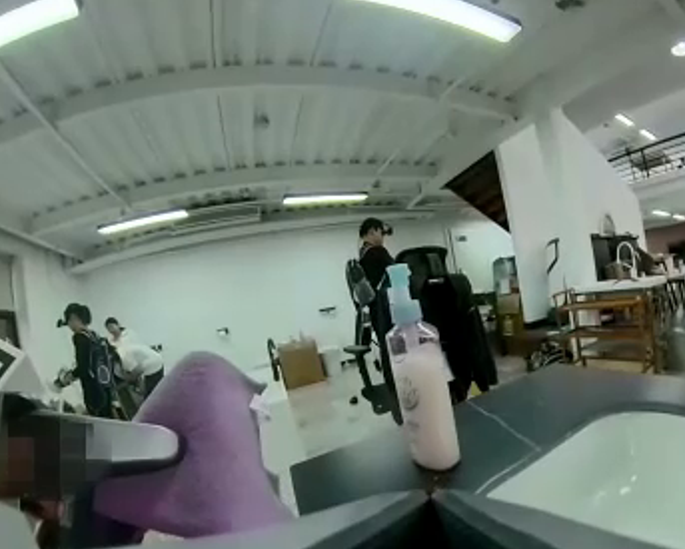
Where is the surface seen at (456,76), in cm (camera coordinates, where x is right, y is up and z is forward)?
(95.8, 195.8, 263.4)

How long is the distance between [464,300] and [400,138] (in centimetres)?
301.9

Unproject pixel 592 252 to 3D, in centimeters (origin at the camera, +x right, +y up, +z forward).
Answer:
(235.6, 33.7, 231.4)

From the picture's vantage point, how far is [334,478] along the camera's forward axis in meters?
0.276

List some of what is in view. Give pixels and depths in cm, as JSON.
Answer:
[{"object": "soap dispenser", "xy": [424, 392], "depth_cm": 24.8}]

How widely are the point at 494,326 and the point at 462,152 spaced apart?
2.401 metres

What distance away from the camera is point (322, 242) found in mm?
4885

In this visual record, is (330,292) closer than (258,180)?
No

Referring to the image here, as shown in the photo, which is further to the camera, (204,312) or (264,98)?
(204,312)

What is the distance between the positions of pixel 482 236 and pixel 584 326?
3.577 metres

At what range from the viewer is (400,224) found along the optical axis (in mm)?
5050

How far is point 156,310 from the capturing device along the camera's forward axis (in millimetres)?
4288

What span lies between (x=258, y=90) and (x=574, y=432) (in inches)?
114.71

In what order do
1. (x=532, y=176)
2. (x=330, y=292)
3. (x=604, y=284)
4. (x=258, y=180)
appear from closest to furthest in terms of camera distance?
1. (x=604, y=284)
2. (x=532, y=176)
3. (x=258, y=180)
4. (x=330, y=292)

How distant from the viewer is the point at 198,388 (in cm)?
21.1

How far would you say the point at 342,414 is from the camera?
2655 mm

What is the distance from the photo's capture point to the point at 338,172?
421.1 cm

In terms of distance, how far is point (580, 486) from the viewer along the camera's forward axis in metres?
0.186
